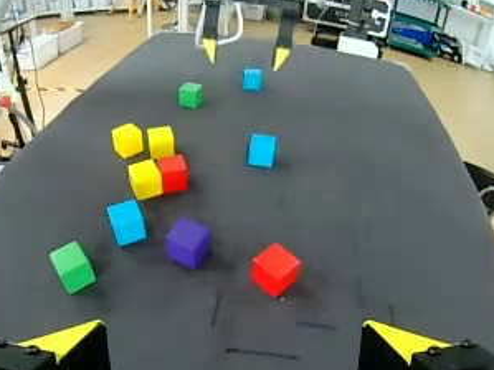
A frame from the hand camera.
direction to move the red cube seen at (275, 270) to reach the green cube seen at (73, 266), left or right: left
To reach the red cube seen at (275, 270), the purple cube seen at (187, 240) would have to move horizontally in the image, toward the right.
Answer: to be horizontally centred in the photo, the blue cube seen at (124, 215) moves right.
